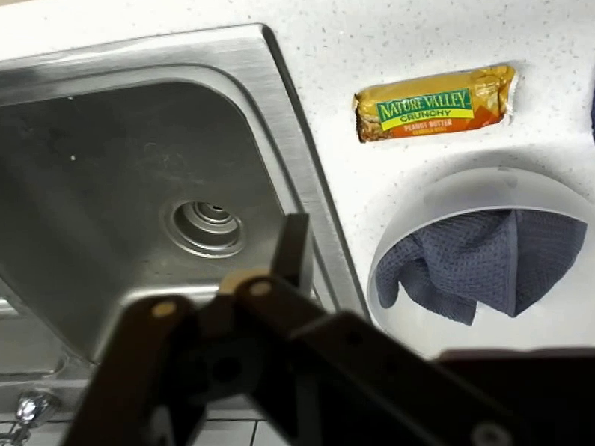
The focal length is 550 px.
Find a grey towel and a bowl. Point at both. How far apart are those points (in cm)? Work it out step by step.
Grey towel: pixel (470, 256), depth ≈ 41.2 cm
Bowl: pixel (500, 188), depth ≈ 40.3 cm
Difference across the image ≈ 5.5 cm
Depth difference = 41.2 - 40.3 = 0.9 cm
Straight-line distance = √(difference across the image² + depth difference²) = √(5.5² + 0.9²) = 5.6 cm
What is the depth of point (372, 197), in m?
0.481
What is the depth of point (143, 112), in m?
0.484
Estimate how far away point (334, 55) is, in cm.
40.1
